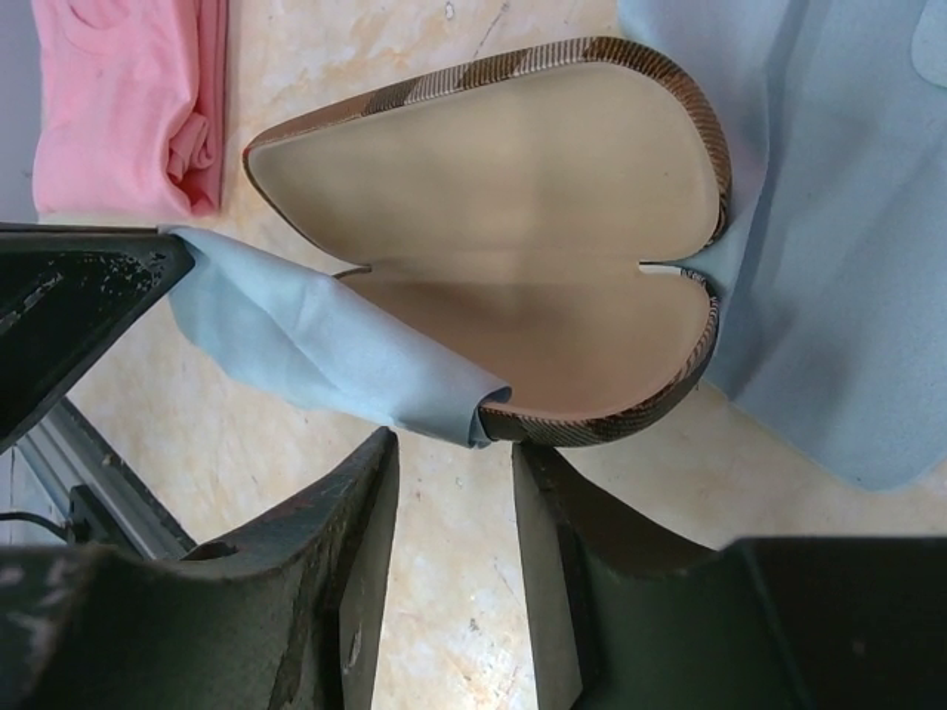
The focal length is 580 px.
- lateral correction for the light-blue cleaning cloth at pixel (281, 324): left
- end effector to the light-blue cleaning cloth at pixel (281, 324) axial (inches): 1.4
